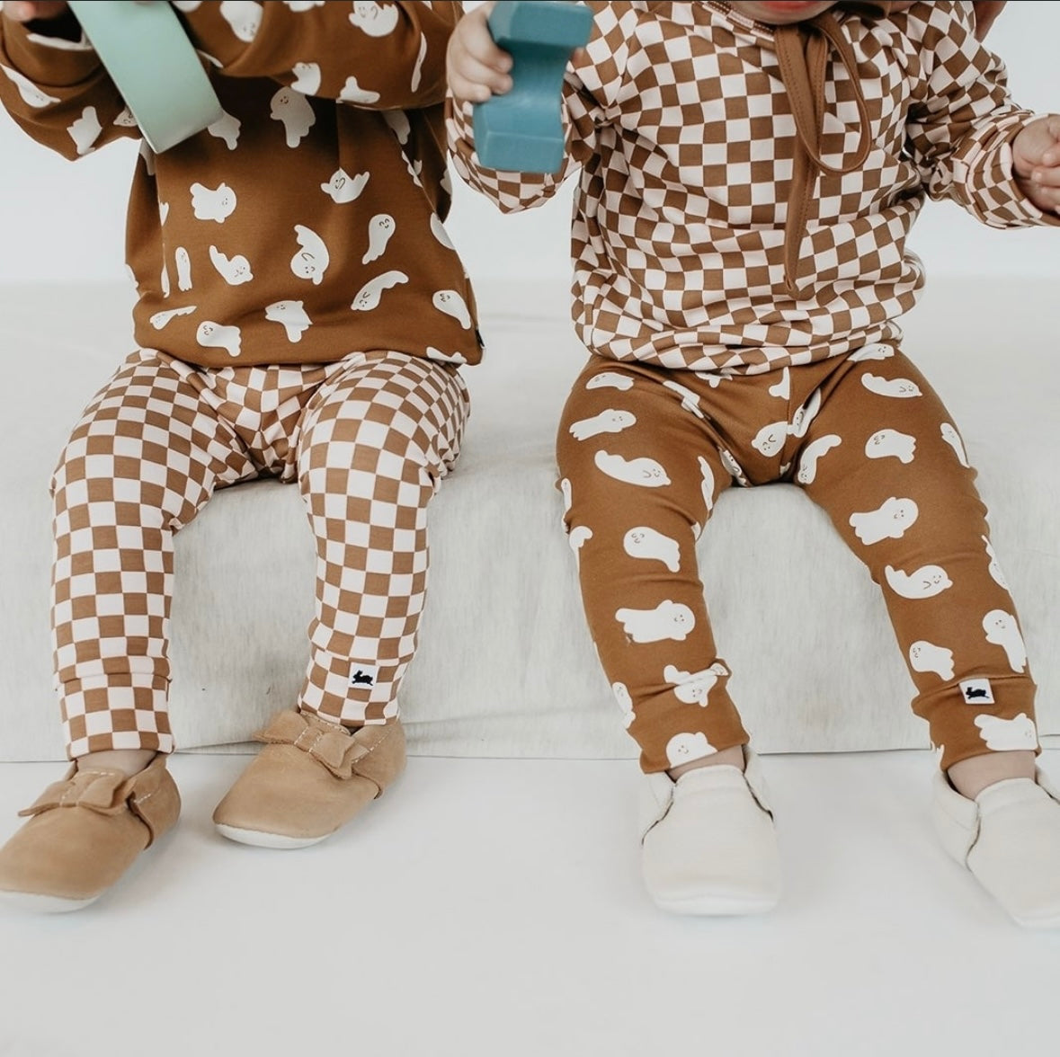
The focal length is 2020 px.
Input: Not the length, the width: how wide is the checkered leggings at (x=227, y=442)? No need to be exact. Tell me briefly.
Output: For the checkered leggings at (x=227, y=442), the width is 226mm.
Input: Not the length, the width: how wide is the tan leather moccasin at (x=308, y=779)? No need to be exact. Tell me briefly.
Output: For the tan leather moccasin at (x=308, y=779), the width is 67mm.
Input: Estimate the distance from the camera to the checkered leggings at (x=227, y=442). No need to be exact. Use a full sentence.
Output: The distance from the camera to the checkered leggings at (x=227, y=442) is 1139mm.
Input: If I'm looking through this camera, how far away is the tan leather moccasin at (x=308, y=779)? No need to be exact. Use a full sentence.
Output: The tan leather moccasin at (x=308, y=779) has a depth from the camera of 1056mm.
